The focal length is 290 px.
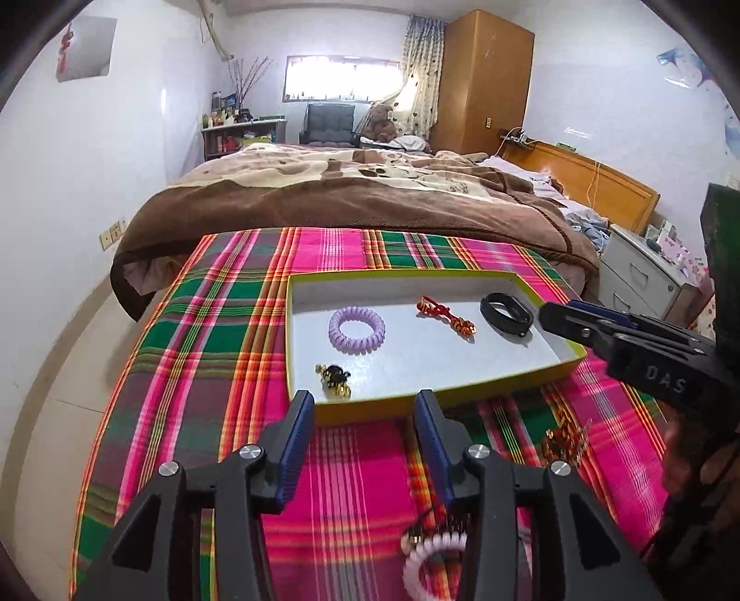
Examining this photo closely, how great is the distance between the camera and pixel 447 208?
799 mm

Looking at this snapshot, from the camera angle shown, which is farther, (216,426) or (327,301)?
(327,301)

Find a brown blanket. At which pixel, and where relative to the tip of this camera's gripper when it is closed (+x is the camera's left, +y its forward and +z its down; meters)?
[324,194], offset (0.121, 0.618, -0.402)

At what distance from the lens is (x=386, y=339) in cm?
25.9

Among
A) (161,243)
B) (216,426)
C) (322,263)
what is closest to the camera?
(216,426)

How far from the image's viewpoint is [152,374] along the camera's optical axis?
0.192 meters

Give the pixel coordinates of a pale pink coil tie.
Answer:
(433, 562)

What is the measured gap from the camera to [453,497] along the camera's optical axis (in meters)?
0.065

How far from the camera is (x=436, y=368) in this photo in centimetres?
23.8

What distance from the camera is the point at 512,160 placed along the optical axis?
180.5 cm

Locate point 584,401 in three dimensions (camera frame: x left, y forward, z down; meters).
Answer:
(-0.222, 0.219, 0.079)

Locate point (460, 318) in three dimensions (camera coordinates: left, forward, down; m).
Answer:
(-0.096, 0.280, -0.005)

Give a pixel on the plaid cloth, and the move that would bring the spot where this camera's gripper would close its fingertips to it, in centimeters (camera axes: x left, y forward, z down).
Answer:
[208,324], offset (15.7, 12.2, -3.4)

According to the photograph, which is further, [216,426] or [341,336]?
[341,336]

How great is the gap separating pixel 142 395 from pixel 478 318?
1.109 ft

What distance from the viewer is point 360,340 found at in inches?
9.61

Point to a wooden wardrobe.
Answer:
(481, 79)

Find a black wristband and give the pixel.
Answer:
(507, 317)

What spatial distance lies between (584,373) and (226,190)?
901 millimetres

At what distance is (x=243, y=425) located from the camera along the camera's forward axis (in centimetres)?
17.9

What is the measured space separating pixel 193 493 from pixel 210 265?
1.067 feet

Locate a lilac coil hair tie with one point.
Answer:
(356, 331)

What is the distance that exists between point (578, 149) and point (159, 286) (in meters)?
2.322
